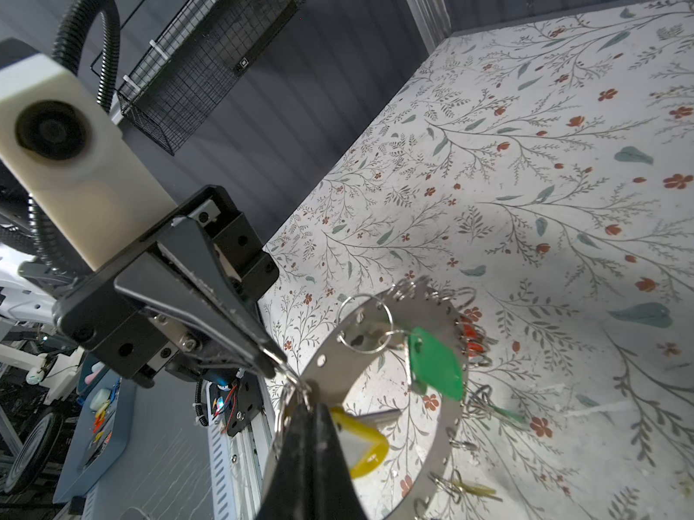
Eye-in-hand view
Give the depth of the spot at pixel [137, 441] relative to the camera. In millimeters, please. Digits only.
559
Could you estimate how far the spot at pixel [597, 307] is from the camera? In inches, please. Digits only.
10.9
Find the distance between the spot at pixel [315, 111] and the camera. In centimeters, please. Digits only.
67.6
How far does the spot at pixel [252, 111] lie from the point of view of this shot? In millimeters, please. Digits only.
611
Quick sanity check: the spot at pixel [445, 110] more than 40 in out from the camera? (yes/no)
no
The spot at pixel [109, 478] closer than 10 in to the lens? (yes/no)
no
